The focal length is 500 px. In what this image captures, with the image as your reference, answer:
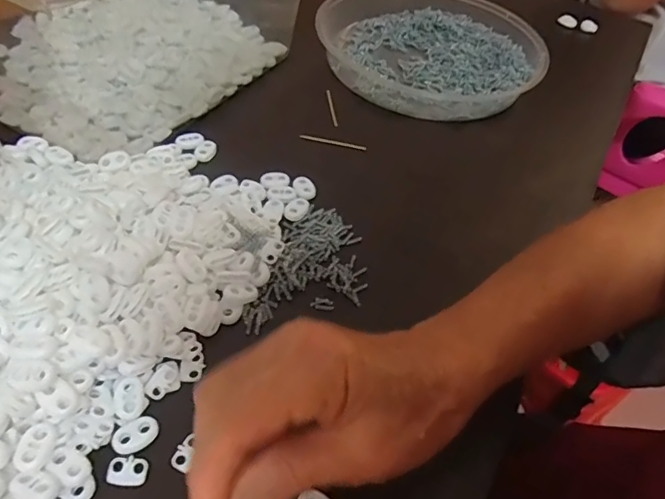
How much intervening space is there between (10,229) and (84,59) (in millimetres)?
243

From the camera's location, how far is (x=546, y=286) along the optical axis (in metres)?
0.252

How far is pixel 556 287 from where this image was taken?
254 mm

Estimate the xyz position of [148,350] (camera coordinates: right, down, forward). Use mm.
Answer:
(-102, 56, 279)

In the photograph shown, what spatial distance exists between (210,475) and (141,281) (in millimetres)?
148

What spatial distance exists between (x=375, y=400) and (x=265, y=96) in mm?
379

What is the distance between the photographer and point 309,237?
35.8cm

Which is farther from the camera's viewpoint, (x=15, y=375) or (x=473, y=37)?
(x=473, y=37)

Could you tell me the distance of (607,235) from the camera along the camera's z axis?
0.914 feet

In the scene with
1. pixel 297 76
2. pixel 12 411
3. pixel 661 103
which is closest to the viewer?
pixel 12 411

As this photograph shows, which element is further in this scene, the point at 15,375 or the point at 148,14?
the point at 148,14

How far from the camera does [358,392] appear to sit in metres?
0.178

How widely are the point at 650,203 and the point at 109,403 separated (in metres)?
0.321

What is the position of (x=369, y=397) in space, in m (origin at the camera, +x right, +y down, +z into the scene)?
(0.013, 0.053, 0.180)

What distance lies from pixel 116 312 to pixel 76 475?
3.31 inches

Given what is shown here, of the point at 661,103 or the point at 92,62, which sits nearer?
the point at 92,62

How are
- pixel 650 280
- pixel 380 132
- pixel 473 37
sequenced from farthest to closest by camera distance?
pixel 473 37, pixel 380 132, pixel 650 280

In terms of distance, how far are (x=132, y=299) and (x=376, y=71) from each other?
35.0cm

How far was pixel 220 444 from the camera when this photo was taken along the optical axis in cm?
18.0

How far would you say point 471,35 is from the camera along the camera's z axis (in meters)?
0.567

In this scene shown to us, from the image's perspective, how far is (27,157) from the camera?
0.361 m

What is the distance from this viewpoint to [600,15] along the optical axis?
646mm

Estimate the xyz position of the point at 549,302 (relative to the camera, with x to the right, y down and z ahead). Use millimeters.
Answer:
(106, 26, 246)
